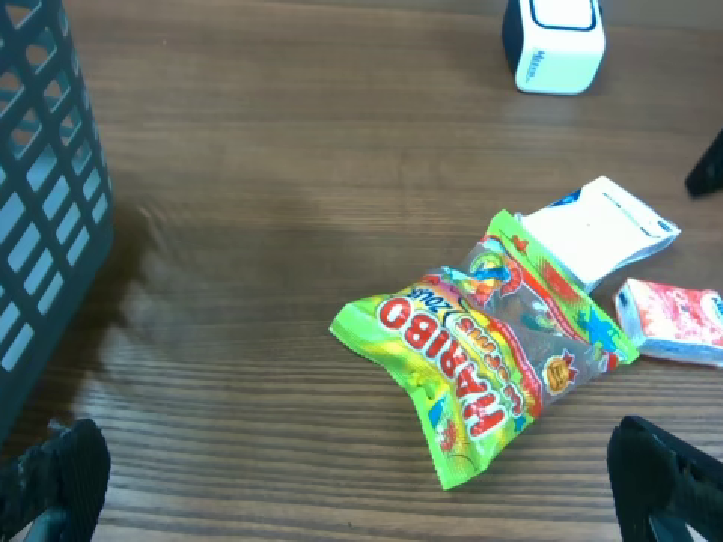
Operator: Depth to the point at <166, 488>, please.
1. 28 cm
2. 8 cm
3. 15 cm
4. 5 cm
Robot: 1
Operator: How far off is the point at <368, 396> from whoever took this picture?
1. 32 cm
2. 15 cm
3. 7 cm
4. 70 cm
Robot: 1
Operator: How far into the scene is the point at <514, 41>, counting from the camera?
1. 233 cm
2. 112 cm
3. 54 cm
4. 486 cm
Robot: 3
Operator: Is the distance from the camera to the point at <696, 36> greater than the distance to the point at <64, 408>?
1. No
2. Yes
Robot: 2
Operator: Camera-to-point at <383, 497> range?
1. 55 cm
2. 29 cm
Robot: 2
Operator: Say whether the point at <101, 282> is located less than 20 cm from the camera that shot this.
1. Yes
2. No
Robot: 2
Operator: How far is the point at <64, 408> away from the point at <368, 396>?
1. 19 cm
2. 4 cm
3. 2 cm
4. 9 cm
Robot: 1
